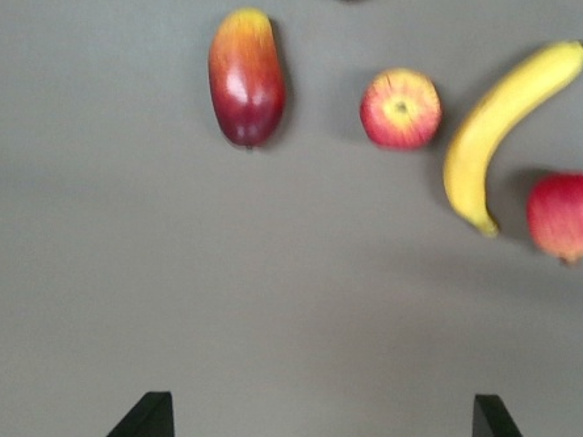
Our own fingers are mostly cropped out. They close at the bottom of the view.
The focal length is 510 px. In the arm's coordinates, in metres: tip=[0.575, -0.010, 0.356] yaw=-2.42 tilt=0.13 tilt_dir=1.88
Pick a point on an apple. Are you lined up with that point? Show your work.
Apple: pixel (402, 108)
Going straight down, the gripper lands at: (363, 215)
Gap right in the image ≈ 0.037 m
Gap up in the image ≈ 0.104 m
Image right, in the arm's axes = (cos(yaw), sin(yaw)) = (cos(-2.42), sin(-2.42)) = (-0.751, -0.661)
Image up, in the arm's axes = (-sin(yaw), cos(yaw)) = (0.661, -0.751)
Move = gap right · image right + gap up · image up = 0.037 · (-0.751, -0.661) + 0.104 · (0.661, -0.751) = (0.041, -0.103) m
New position = tip + move = (0.575, -0.010) + (0.041, -0.103) = (0.616, -0.113) m
Distance to move = √(0.041² + (-0.103)²) = 0.111 m
Lined up (within 0.02 m)? 0.111 ≥ 0.02, so no
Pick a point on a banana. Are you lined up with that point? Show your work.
Banana: pixel (504, 125)
Going straight down, the gripper lands at: (363, 215)
Gap right in the image ≈ 0.129 m
Gap up in the image ≈ 0.088 m
Image right, in the arm's axes = (cos(yaw), sin(yaw)) = (cos(-2.42), sin(-2.42)) = (-0.751, -0.661)
Image up, in the arm's axes = (-sin(yaw), cos(yaw)) = (0.661, -0.751)
Move = gap right · image right + gap up · image up = 0.129 · (-0.751, -0.661) + 0.088 · (0.661, -0.751) = (-0.039, -0.151) m
New position = tip + move = (0.575, -0.010) + (-0.039, -0.151) = (0.536, -0.161) m
Distance to move = √((-0.039)² + (-0.151)²) = 0.156 m
Lined up (within 0.02 m)? 0.156 ≥ 0.02, so no
